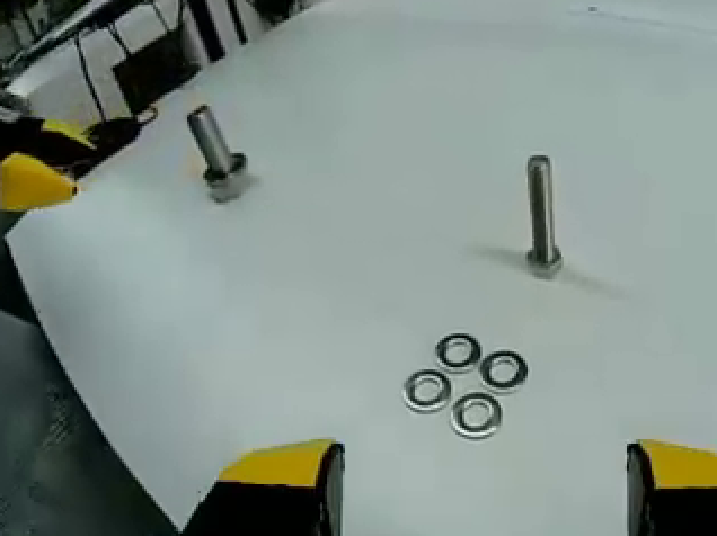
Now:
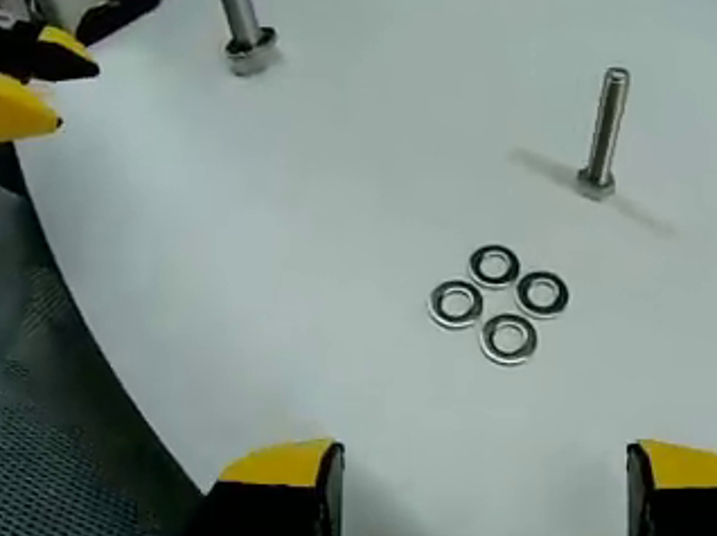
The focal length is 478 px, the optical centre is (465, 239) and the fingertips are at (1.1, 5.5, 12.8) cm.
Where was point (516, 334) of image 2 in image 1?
[483, 409]
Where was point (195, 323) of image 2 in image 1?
[198, 424]
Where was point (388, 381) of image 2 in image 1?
[374, 463]
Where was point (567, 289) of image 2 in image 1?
[525, 363]
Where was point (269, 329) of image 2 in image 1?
[265, 428]
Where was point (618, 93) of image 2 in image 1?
[543, 179]
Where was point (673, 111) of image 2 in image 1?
[613, 177]
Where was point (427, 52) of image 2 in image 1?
[383, 160]
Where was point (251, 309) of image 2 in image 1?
[248, 411]
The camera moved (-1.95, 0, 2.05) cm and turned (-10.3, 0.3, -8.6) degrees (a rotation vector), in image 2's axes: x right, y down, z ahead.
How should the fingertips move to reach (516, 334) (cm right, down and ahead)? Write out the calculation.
Match in image 1: (483, 409)
Lens distortion: small
Corrected for the turn = (483, 409) rotated by (10.3, -0.3, 8.6) degrees = (462, 318)
Disparity in x = 462 - 516 = -54 px
Pixels from centre = 462 - 465 = -3 px
Depth = (focal length * move right - pixels from centre * move ahead) / disparity = (478 * (-1.95) - (-3) * 2.05) / (-54) = (-932.1 - (-6.15)) / (-54) = -925.95 / (-54) = 17.1 cm
Right of the camera = (x - centre x) * depth / focal length = (516 - 465) * 17.1 / 478 = 1.8 cm
Down from the camera = (y - centre y) * depth / focal length = (334 - 239) * 17.1 / 478 = 3.4 cm
Offset = (right, down, depth) - fingertips = (1.8, 3.4, 17.1) - (1.1, 5.5, 12.8) = (0.7, -2.1, 4.3) cm
Between the fingers? no
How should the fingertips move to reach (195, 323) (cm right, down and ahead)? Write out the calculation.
Match in image 1: (198, 424)
Lens distortion: too large to triangulate
Depth by eye ~ 17.2 cm
Right of the camera ~ -11.1 cm
Down from the camera ~ 3.5 cm
Offset = (right, down, depth) - fingertips = (-11.1, 3.5, 17.2) - (1.1, 5.5, 12.8) = (-12.2, -2.0, 4.4) cm
Between the fingers? no
